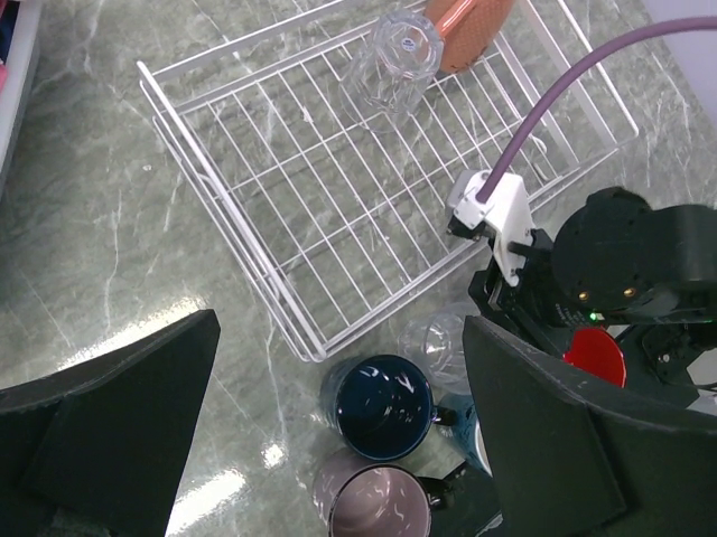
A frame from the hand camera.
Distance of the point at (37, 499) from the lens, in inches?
2.7 in
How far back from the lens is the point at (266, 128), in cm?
47.4 cm
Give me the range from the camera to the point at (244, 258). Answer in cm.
44.4 cm
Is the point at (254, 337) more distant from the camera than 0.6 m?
no
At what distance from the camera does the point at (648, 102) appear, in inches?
25.7 in
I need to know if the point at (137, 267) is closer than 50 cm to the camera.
yes
